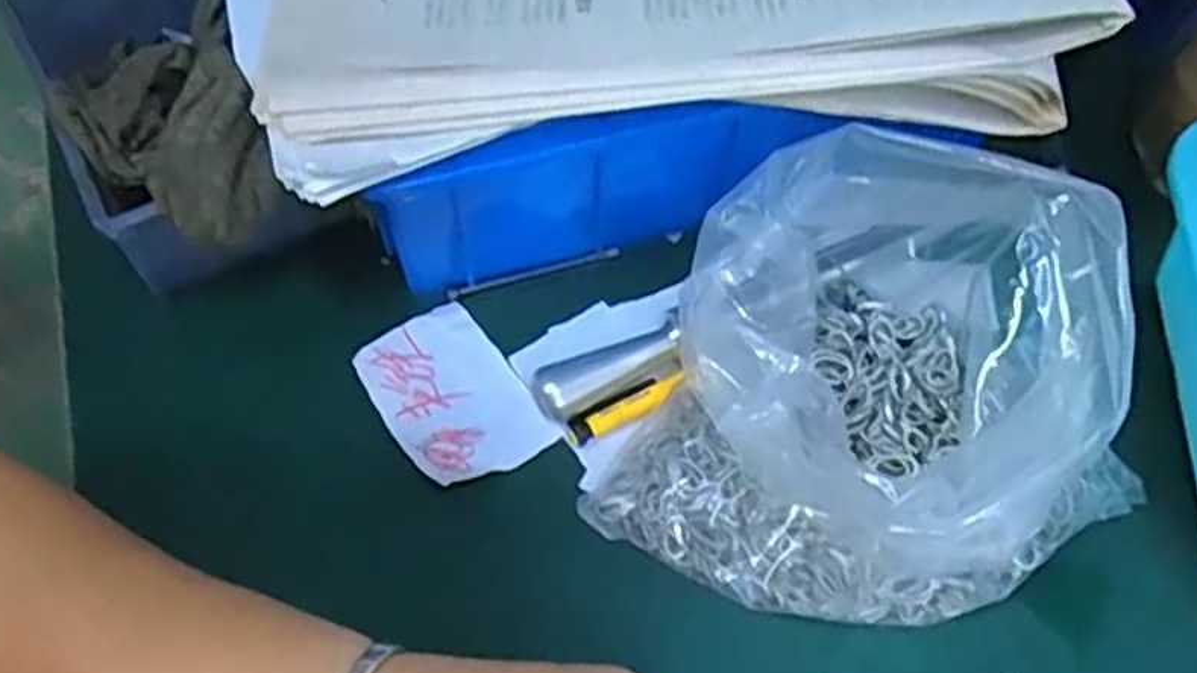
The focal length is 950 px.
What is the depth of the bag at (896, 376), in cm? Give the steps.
Endpoints: (579, 496), (1142, 496)
Real span ≈ 19.0 cm
Apparent span = 1142 - 579 = 563 px
Depth = focal length * real span / apparent span = 950 * 19.0 / 563 = 32.1 cm
